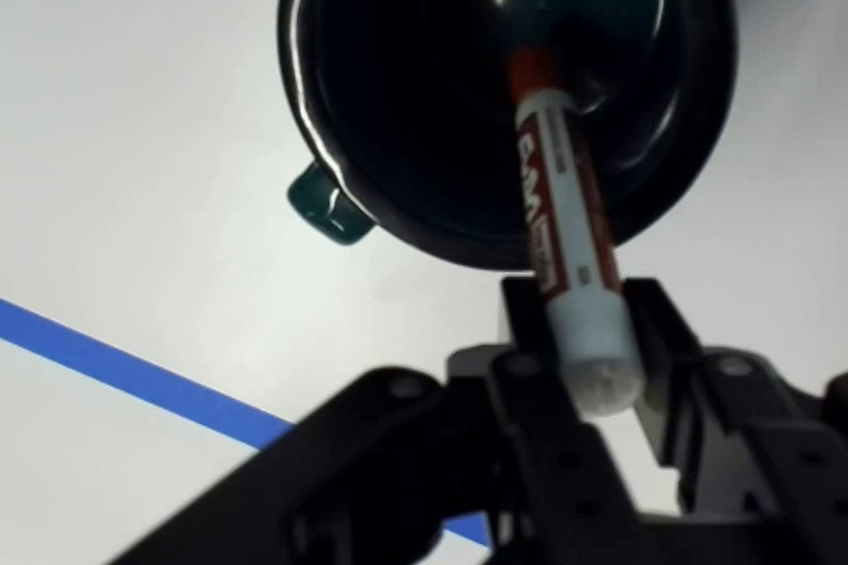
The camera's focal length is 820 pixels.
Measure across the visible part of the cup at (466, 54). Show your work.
Physical size ≈ 10.1 cm
Edges: (279, 54), (736, 54)
Size in pixels = 736 − 279 = 457 px
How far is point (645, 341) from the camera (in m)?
0.15
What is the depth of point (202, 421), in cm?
38.2
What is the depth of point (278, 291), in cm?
33.9
